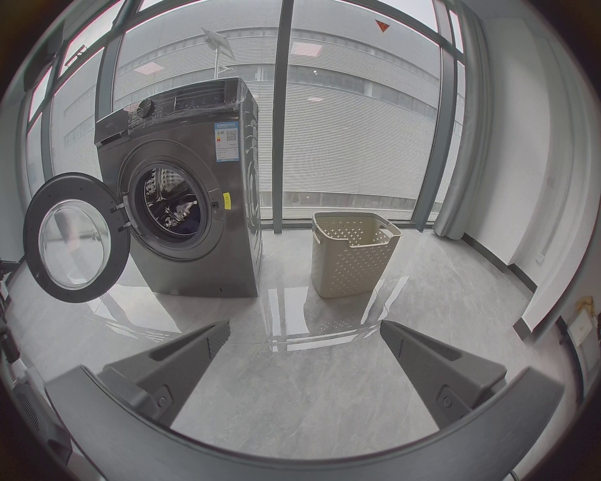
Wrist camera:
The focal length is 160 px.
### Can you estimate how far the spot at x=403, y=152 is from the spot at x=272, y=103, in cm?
Approx. 114.1 centimeters

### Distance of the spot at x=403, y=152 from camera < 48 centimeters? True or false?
False

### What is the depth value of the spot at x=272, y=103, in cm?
Approx. 86.0 centimeters

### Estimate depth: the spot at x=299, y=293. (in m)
Approx. 0.794 meters

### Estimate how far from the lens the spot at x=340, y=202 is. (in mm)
Approx. 1370 millimeters

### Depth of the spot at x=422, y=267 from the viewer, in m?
Approx. 1.002 meters

